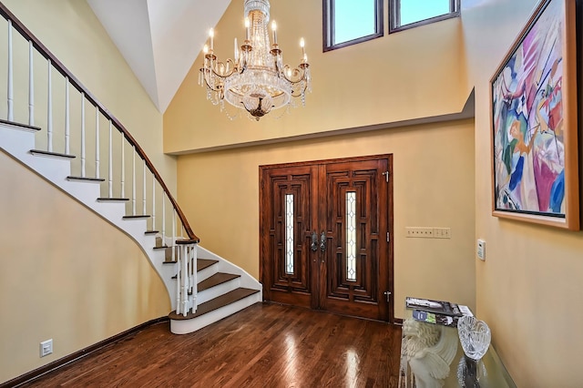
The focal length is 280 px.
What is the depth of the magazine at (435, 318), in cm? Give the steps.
Endpoints: (412, 314), (457, 322)
Actual size ≈ 30.2 cm
Size in pixels = sqrt((457 - 412)^2 + (322 - 314)^2) = 46 px
Depth = focal length * actual size / size in pixels = 280 * 30.2 / 46 = 183.8 cm
